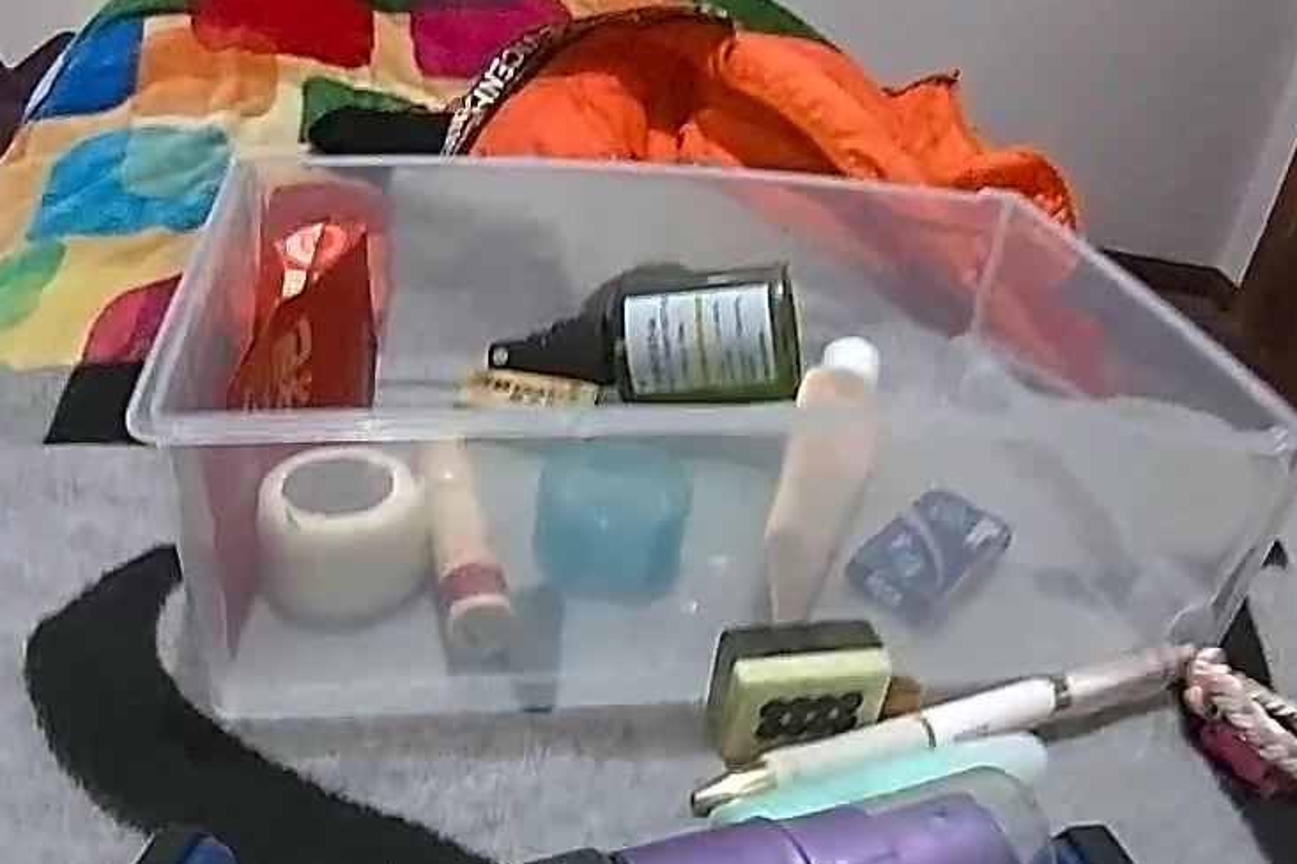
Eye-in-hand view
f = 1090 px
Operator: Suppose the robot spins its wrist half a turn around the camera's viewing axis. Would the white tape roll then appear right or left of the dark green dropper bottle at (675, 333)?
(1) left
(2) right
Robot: 2
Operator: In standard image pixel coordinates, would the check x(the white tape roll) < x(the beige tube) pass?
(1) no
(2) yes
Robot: 2
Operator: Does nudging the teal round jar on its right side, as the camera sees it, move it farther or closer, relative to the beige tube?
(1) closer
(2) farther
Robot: 2
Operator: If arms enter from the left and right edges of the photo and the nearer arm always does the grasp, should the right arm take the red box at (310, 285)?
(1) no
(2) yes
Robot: 1
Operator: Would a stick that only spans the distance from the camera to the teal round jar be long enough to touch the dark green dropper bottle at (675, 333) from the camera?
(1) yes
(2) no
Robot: 2
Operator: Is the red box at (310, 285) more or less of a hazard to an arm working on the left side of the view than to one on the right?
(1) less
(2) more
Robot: 2
